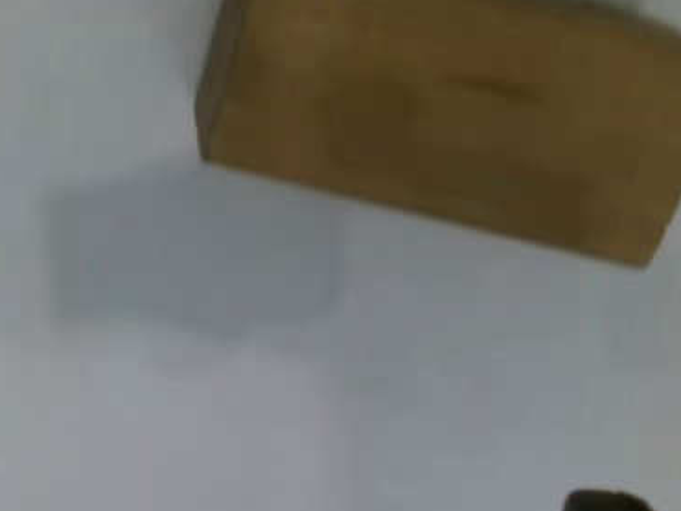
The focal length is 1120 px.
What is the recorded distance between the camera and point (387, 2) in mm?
144

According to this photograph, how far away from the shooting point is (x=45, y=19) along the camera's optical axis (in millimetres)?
163

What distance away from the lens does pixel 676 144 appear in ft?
0.515

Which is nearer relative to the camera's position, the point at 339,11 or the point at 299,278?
the point at 339,11

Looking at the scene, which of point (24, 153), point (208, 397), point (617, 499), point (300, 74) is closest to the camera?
point (617, 499)

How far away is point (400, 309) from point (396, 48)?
0.058 metres

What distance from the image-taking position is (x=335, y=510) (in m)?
0.204

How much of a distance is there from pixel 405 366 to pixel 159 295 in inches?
1.77

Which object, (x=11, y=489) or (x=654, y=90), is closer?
(x=654, y=90)

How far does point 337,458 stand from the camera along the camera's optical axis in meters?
0.200

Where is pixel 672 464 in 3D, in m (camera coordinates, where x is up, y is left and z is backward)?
(-0.039, -0.061, -0.213)

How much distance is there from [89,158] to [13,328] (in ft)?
0.104

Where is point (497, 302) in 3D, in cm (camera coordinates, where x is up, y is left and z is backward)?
(-0.8, -2.7, -19.4)

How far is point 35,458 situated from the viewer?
0.623 ft

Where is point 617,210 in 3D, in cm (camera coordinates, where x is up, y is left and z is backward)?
(0.6, -3.8, -15.9)

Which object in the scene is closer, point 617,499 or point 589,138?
point 617,499

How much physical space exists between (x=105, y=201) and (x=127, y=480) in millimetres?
52

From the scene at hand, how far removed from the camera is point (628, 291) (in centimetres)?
19.8

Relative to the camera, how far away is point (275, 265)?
0.605 feet

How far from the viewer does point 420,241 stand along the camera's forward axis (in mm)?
187

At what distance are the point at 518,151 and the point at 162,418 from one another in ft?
0.256

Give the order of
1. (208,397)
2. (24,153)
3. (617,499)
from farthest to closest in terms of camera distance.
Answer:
1. (208,397)
2. (24,153)
3. (617,499)

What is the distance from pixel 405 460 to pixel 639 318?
0.048m
